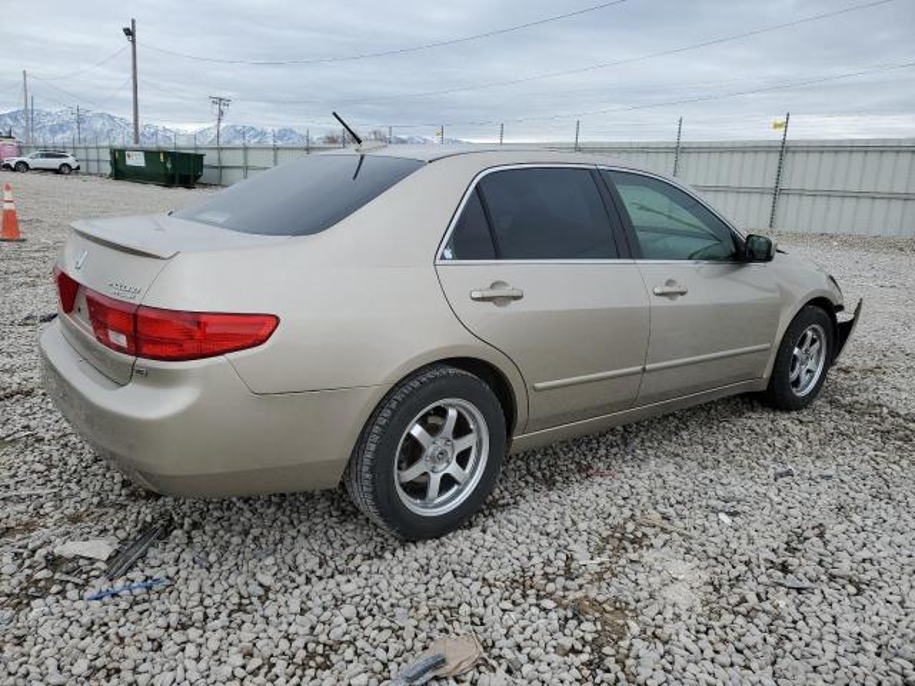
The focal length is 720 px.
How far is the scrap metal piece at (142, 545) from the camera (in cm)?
277.9
